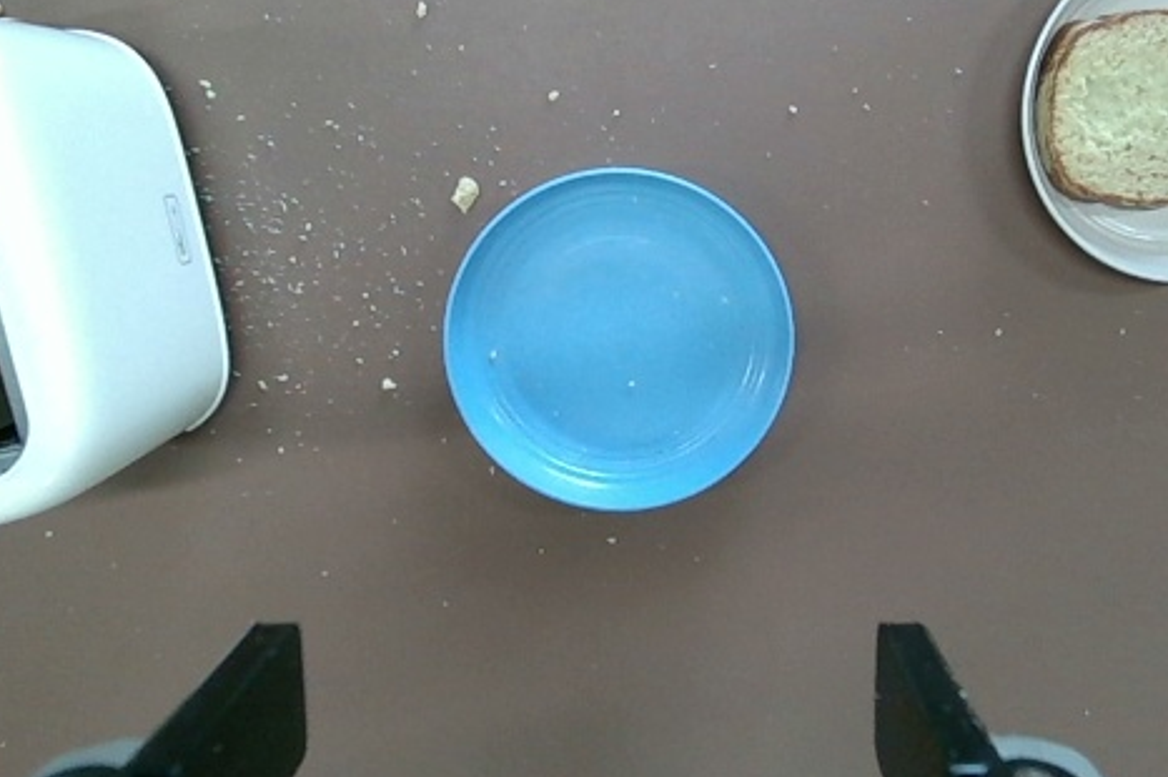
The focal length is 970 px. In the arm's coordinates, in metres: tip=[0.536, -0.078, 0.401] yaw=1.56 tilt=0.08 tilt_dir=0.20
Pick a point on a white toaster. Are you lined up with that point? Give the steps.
White toaster: at (21, 196)
Where the gripper would land: (625, 268)
Error right in the image ≈ -0.247 m
Error up in the image ≈ 0.059 m
Image right, in the arm's axes = (cos(yaw), sin(yaw)) = (cos(1.56), sin(1.56)) = (0.011, 1.000)
Image up, in the arm's axes = (-sin(yaw), cos(yaw)) = (-1.000, 0.011)
Move = error right * image right + error up * image up = -0.247 * (0.011, 1.000) + 0.059 * (-1.000, 0.011) = (-0.062, -0.246) m
New position = tip + move = (0.536, -0.078) + (-0.062, -0.246) = (0.474, -0.324) m
Distance to move = sqrt((-0.062)^2 + (-0.246)^2) = 0.254 m
Lined up (within 0.02 m)? 0.254 >= 0.02, so no
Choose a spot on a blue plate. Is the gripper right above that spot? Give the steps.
Blue plate: at (622, 339)
Where the gripper would land: (625, 268)
Error right in the image ≈ -0.003 m
Error up in the image ≈ -0.043 m
Image right, in the arm's axes = (cos(yaw), sin(yaw)) = (cos(1.56), sin(1.56)) = (0.011, 1.000)
Image up, in the arm's axes = (-sin(yaw), cos(yaw)) = (-1.000, 0.011)
Move = error right * image right + error up * image up = -0.003 * (0.011, 1.000) + (-0.043) * (-1.000, 0.011) = (0.043, -0.003) m
New position = tip + move = (0.536, -0.078) + (0.043, -0.003) = (0.579, -0.081) m
Distance to move = sqrt(0.043^2 + (-0.003)^2) = 0.043 m
Lined up (within 0.02 m)? 0.043 >= 0.02, so no
